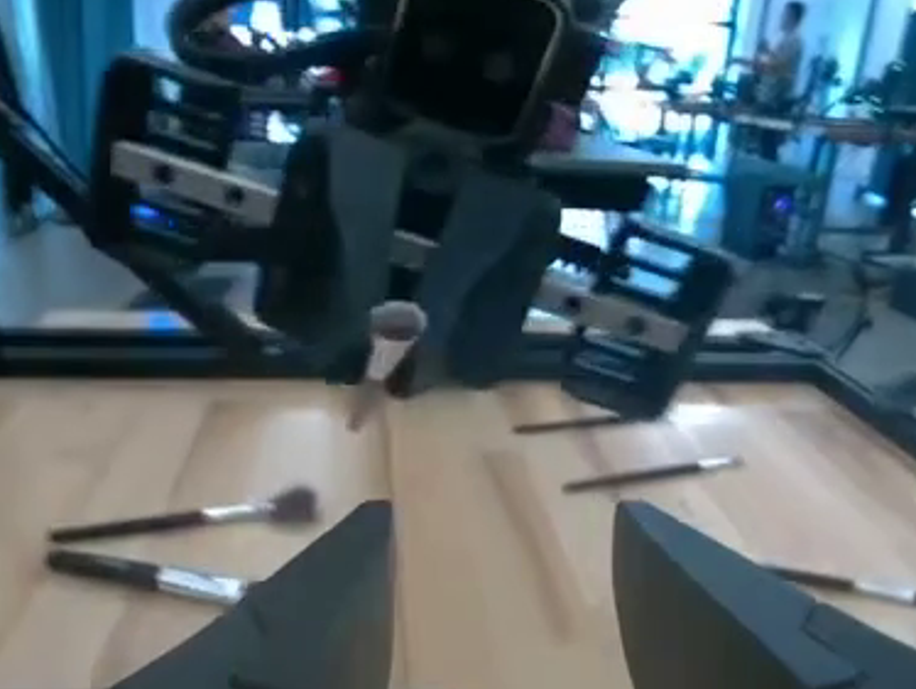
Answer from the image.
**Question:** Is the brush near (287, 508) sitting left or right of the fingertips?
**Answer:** Left

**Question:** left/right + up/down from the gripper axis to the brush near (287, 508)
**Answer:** 10.0 cm to the left and 17.3 cm down

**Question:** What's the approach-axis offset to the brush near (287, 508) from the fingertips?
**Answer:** 32.8 cm

